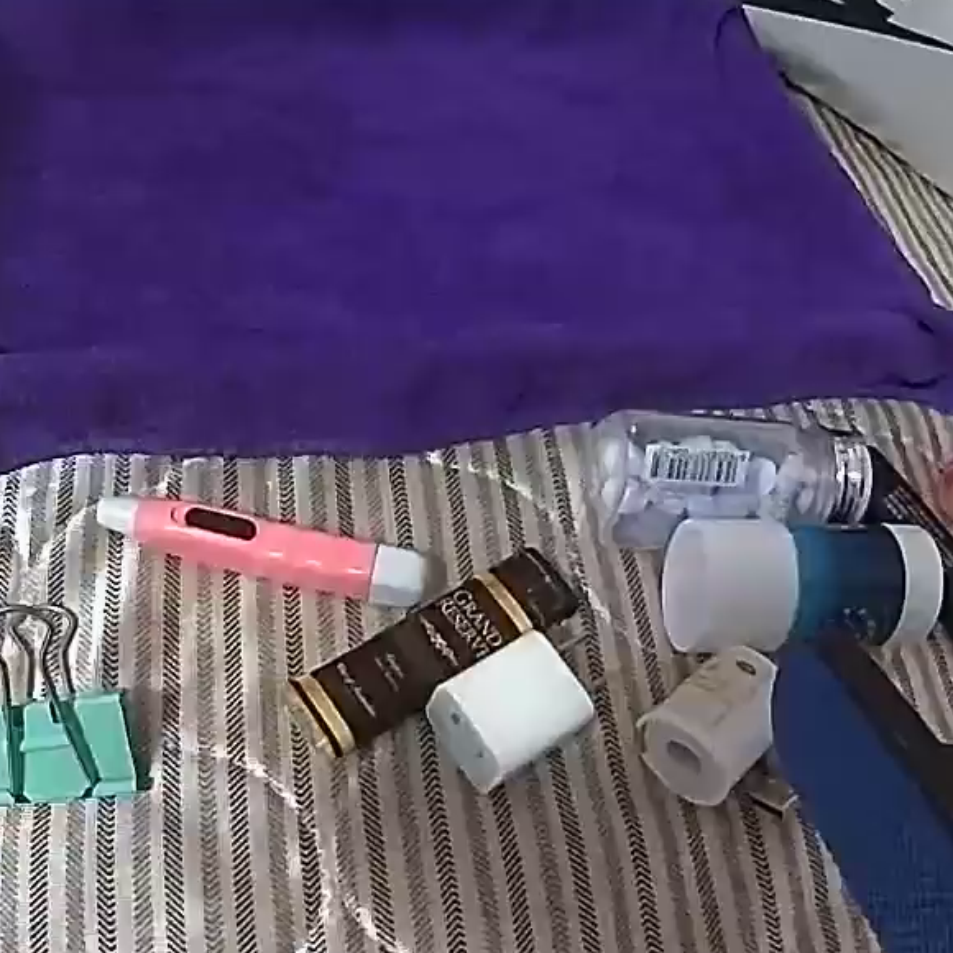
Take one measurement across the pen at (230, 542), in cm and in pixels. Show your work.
True span ≈ 9.3 cm
Edge pixels: (96, 513), (428, 586)
Apparent span = √((428 − 96)² + (586 − 513)²) = 340 px
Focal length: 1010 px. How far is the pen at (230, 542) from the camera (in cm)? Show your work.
Depth = focal length × true span / apparent span = 1010 × 9.3 / 340 = 27.6 cm
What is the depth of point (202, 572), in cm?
26.5
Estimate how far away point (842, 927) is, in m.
0.205
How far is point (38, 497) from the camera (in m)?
0.274
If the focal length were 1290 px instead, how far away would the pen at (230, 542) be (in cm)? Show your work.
Depth = focal length × true span / apparent span = 1290 × 9.3 / 340 = 35.3 cm
